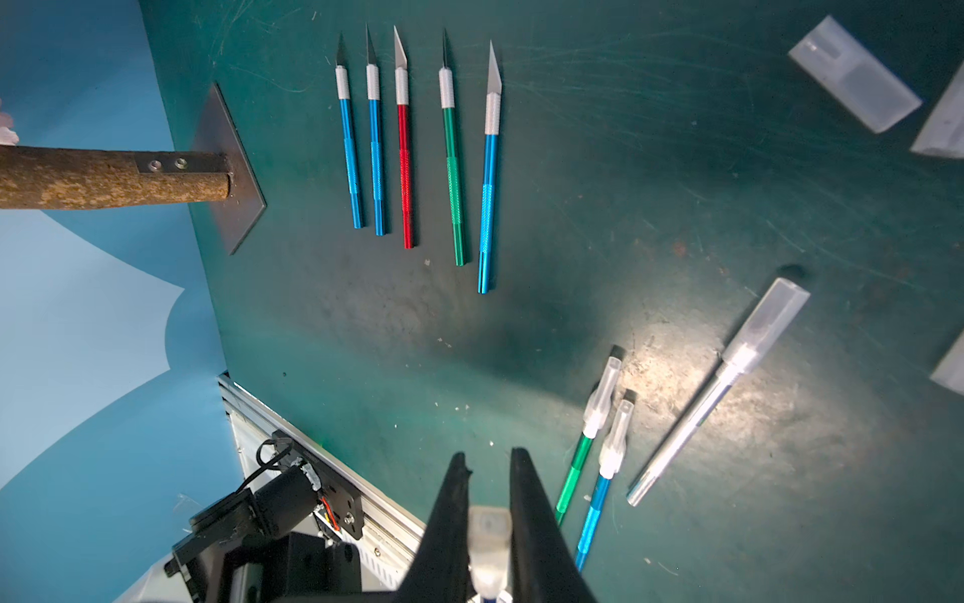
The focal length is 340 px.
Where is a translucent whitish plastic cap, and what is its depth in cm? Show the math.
Pixel: (600, 398)
Edge pixels: (587, 437), (615, 357)
Span in the image = sqrt((615 - 587)**2 + (437 - 357)**2) = 85 px
True span ~ 5.1 cm
Distance from the camera = focal length * true span / span in the image = 340 * 5.1 / 85 = 20.4 cm
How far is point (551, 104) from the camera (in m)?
0.177
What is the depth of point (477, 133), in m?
0.205
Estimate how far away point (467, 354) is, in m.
0.250
